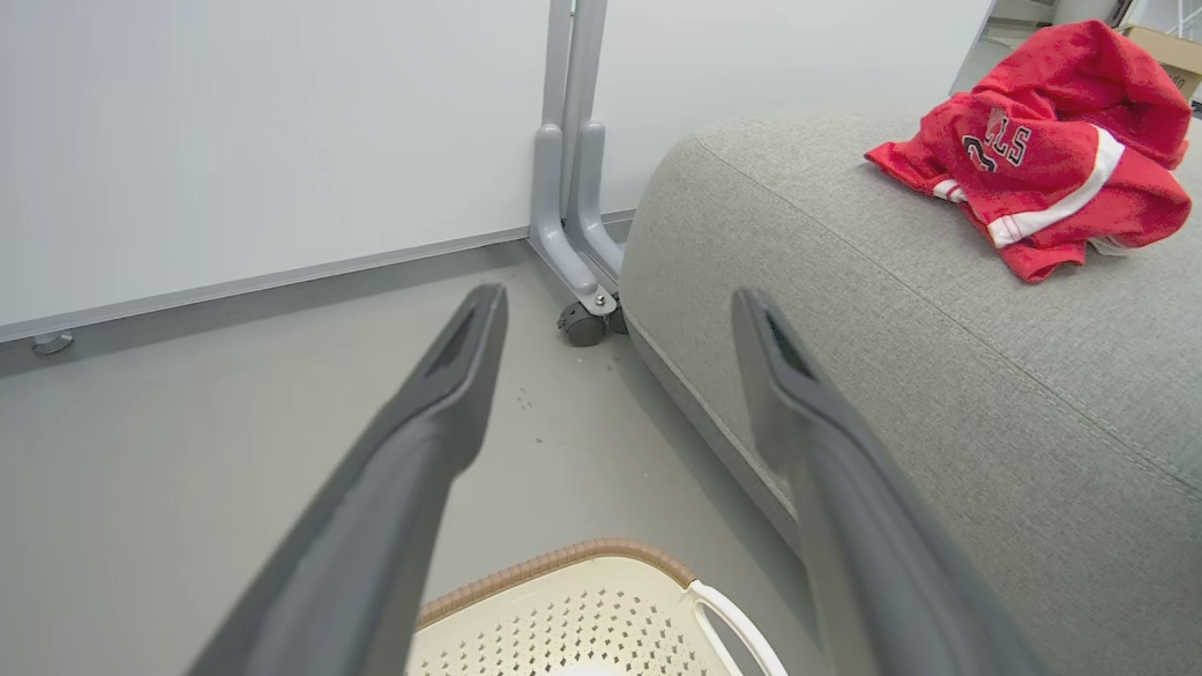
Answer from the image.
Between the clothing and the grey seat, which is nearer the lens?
the grey seat
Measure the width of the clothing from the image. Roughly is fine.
~152 millimeters
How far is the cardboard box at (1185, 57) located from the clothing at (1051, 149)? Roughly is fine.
~3186 millimeters
